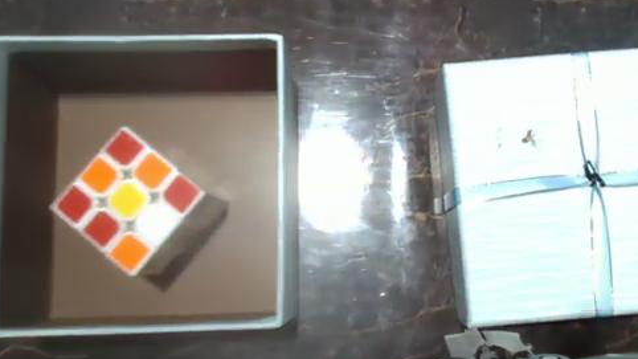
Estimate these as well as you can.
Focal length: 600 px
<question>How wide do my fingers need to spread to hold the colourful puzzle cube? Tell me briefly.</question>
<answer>The true width of the colourful puzzle cube is 0.069m.</answer>
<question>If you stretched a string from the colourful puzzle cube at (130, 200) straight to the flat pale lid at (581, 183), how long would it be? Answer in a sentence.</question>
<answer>Measured point to point, the colourful puzzle cube and the flat pale lid are 0.242m apart.</answer>
